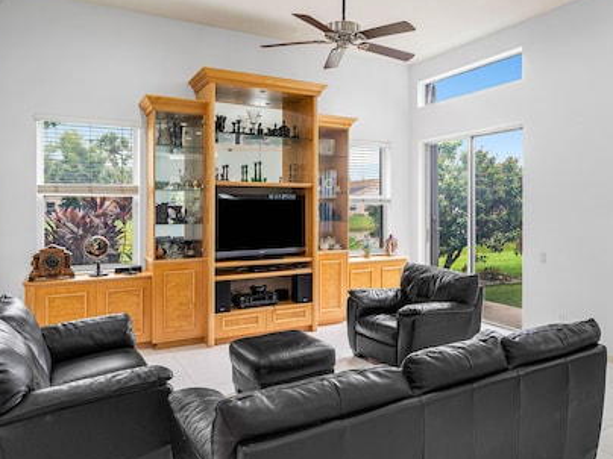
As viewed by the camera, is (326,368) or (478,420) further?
(326,368)

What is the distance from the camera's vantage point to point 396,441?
75.7 inches

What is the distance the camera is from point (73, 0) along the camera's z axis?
523cm

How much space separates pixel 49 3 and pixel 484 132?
4.88 meters

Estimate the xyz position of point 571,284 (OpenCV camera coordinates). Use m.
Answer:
(2.68, 0.55, 4.85)

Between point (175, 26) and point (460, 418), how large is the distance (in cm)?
515

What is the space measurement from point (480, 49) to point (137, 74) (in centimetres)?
398

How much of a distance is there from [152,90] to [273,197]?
174cm

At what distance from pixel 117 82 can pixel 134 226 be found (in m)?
1.53

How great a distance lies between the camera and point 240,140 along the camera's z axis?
576 cm

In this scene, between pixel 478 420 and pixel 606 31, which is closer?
pixel 478 420

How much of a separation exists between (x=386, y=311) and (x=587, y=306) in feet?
6.53

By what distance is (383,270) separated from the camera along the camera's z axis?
652cm

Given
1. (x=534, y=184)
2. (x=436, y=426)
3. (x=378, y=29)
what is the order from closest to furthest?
1. (x=436, y=426)
2. (x=378, y=29)
3. (x=534, y=184)

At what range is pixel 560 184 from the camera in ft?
16.2

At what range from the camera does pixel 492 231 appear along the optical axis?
6.03 metres

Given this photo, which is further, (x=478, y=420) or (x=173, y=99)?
(x=173, y=99)

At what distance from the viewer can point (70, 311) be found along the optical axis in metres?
4.97

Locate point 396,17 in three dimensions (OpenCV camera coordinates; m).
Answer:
(0.99, -2.31, 5.31)

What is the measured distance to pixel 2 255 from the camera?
203 inches

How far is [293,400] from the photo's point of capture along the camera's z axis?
180 centimetres

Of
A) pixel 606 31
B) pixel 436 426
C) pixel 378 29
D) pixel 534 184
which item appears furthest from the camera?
pixel 534 184

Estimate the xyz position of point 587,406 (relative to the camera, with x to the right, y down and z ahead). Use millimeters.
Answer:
(1453, 917, 2487)
